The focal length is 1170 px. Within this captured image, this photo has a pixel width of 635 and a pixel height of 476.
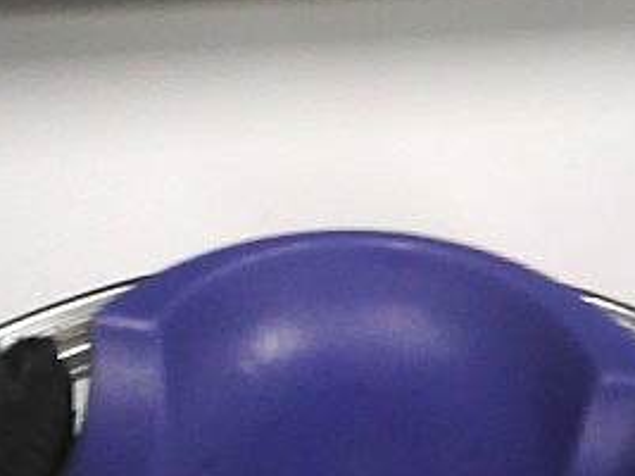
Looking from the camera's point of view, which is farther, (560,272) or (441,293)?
(560,272)

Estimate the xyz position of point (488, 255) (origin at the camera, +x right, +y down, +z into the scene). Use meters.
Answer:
(0.018, 0.002, 0.121)

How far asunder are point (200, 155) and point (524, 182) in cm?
13.8

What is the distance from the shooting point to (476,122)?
474 millimetres

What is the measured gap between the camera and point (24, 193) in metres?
0.434

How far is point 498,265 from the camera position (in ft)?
0.394

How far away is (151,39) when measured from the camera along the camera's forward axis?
1.398ft

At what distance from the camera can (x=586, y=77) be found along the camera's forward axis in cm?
48.0

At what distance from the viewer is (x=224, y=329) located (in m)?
0.117

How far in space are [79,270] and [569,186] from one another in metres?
0.205

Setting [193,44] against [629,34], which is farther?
[629,34]

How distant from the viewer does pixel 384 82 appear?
1.499 feet

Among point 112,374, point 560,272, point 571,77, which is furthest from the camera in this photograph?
point 560,272

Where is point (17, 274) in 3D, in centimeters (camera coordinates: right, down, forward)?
(-11.1, 1.3, 44.4)

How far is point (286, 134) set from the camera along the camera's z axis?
1.489 feet

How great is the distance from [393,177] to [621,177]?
10.4cm

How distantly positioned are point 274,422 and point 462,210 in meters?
0.377
